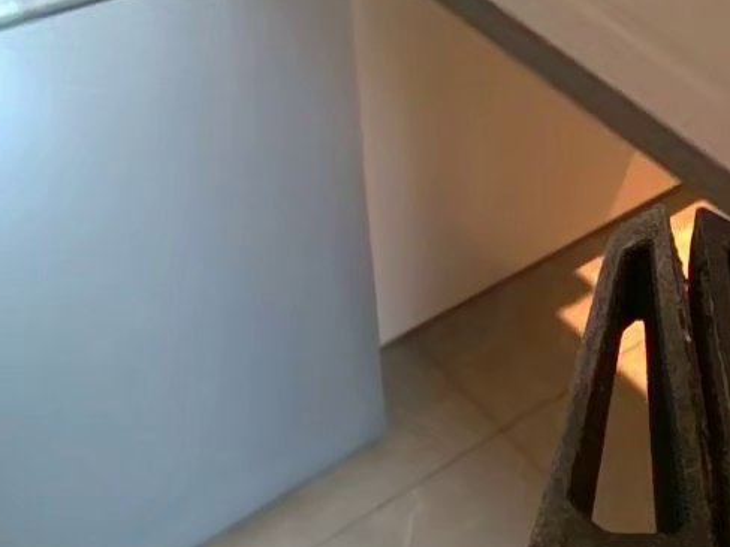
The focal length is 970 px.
The camera sees the spot at pixel x=700, y=18 at a depth of 16.5 inches.
The camera sees the spot at pixel x=0, y=217 at a depth of 32.6 inches.
The camera sees the spot at pixel x=498, y=378 at a depth of 54.6 inches.
The camera sees the spot at pixel x=364, y=354 at a depth of 46.3 inches.
The camera sees the spot at pixel x=247, y=543 at a depth of 48.7 inches.
